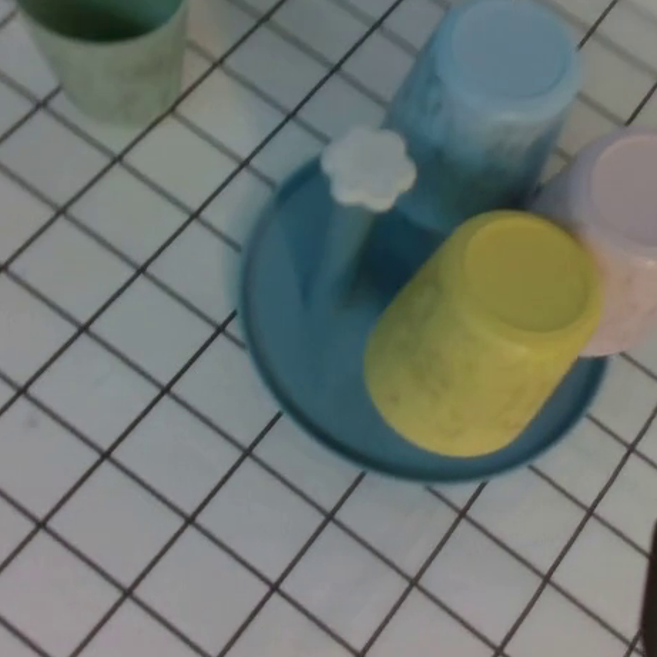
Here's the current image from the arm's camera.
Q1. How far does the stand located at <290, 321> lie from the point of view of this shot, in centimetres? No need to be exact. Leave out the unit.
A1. 42

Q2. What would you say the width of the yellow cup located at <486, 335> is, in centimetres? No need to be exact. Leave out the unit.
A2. 6

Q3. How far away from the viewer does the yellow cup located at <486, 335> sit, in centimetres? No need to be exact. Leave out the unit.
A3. 28

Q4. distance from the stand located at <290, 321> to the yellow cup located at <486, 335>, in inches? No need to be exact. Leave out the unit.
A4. 6

